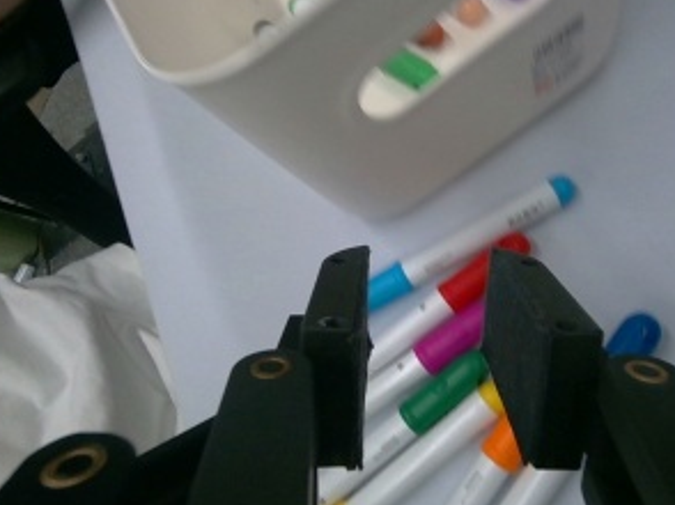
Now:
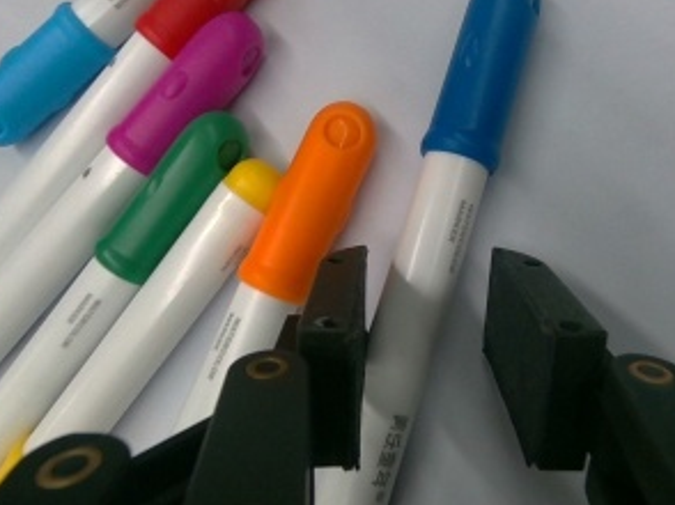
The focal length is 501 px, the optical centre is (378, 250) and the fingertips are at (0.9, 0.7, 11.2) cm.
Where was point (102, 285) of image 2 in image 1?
[400, 431]
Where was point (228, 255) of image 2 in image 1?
[473, 434]
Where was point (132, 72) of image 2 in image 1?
[432, 314]
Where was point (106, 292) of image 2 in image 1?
[401, 435]
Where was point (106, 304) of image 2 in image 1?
[400, 442]
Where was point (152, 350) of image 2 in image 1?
[422, 474]
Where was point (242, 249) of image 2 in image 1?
[482, 432]
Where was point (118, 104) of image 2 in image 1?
[421, 330]
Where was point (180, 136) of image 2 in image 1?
[457, 359]
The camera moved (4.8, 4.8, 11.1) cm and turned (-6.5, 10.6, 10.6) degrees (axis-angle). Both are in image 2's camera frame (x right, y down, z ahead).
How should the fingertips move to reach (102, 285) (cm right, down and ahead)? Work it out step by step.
Match in image 1: (400, 431)
Lens distortion: small
With the camera's turn undone = (400, 431) rotated by (6.5, -10.6, -10.6) degrees = (335, 371)
Parallax in x = 335 - 102 = 233 px
Pixels from centre = 335 - 378 = -43 px
Depth = (focal length * move right - pixels from centre * move ahead) / parallax = (501 * 4.8 - (-43) * 11.1) / 233 = (2404.8 - (-477.3)) / 233 = 2882.1 / 233 = 12.4 cm
Right of the camera = (x - centre x) * depth / focal length = (102 - 378) * 12.4 / 501 = -6.8 cm
Down from the camera = (y - centre y) * depth / focal length = (285 - 250) * 12.4 / 501 = 0.9 cm
Offset = (right, down, depth) - fingertips = (-6.8, 0.9, 12.4) - (0.9, 0.7, 11.2) = (-7.7, 0.2, 1.2) cm
Is that point where the fingertips would close? no
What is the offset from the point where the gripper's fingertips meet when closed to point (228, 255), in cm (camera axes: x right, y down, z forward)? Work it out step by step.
Match in image 1: (473, 434)
Lens distortion: small
With the camera's turn undone = (473, 434) rotated by (6.5, -10.6, -10.6) degrees = (403, 358)
Parallax in x = 403 - 228 = 175 px
Pixels from centre = 403 - 378 = 25 px
Depth = (focal length * move right - pixels from centre * move ahead) / parallax = (501 * 4.8 - 25 * 11.1) / 175 = (2404.8 - 277.5) / 175 = 2127.3 / 175 = 12.2 cm
Right of the camera = (x - centre x) * depth / focal length = (228 - 378) * 12.2 / 501 = -3.7 cm
Down from the camera = (y - centre y) * depth / focal length = (255 - 250) * 12.2 / 501 = 0.1 cm
Offset = (right, down, depth) - fingertips = (-3.7, 0.1, 12.2) - (0.9, 0.7, 11.2) = (-4.6, -0.6, 1.0) cm
Is that point where the fingertips would close? maybe
